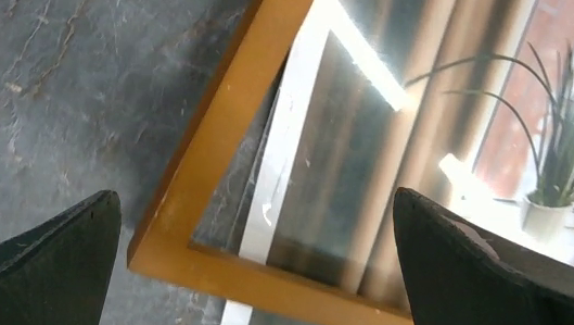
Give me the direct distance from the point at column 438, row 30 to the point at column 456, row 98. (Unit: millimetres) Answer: Looks like 41 mm.
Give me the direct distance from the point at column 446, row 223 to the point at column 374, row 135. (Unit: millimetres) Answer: Looks like 143 mm.
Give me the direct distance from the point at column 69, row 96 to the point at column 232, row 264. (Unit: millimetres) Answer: Looks like 109 mm.
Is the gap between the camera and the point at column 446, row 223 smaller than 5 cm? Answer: No.
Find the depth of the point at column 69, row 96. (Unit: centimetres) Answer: The point at column 69, row 96 sits about 20.3 cm away.
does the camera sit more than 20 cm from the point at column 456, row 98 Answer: Yes.
